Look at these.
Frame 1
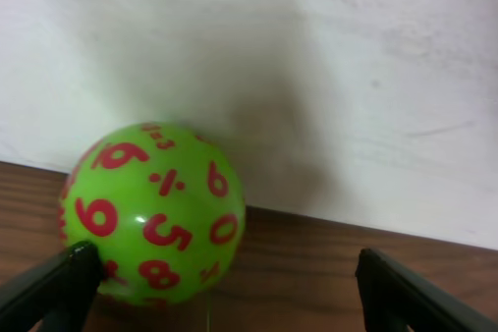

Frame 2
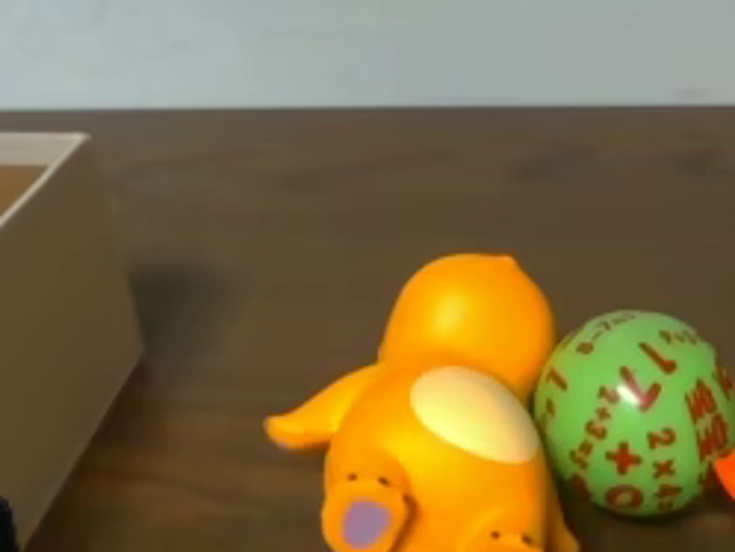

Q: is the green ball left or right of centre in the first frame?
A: left
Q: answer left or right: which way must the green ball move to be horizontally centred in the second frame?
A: left
